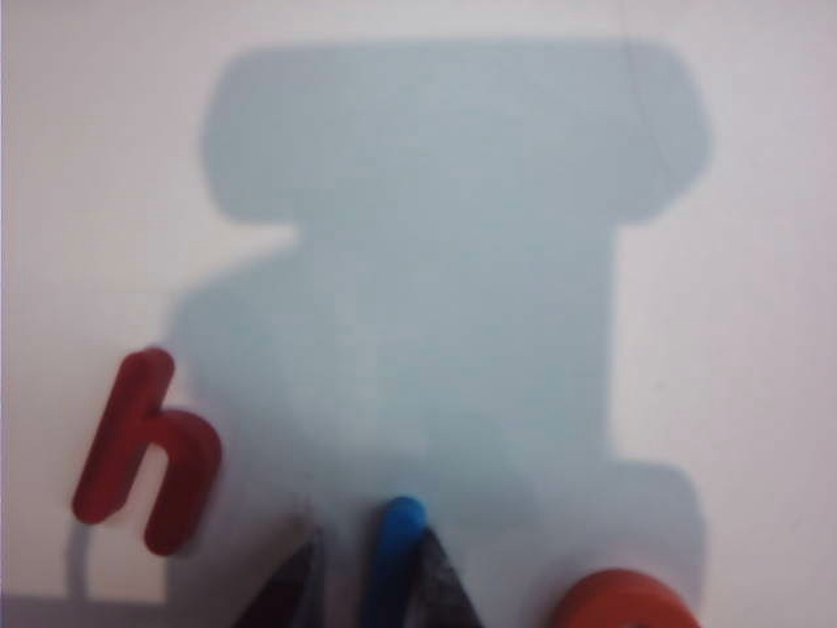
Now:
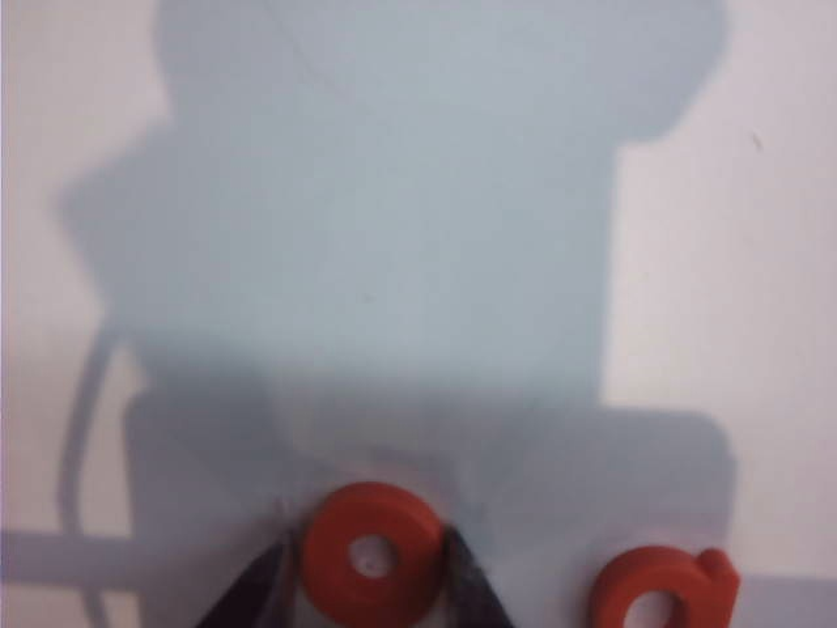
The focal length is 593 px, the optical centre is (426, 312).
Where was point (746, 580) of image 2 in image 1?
out of view
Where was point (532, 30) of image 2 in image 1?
out of view
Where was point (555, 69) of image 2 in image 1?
out of view
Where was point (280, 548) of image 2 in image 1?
on the gripper
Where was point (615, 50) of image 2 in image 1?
out of view
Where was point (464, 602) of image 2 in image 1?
on the gripper
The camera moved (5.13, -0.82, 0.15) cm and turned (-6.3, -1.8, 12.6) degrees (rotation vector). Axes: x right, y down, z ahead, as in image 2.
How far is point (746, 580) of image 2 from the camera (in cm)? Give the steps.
Match in image 1: out of view, so can't triangulate
Depth: about 9.3 cm
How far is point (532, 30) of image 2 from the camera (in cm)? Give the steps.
Match in image 1: out of view, so can't triangulate
Depth: about 7.8 cm
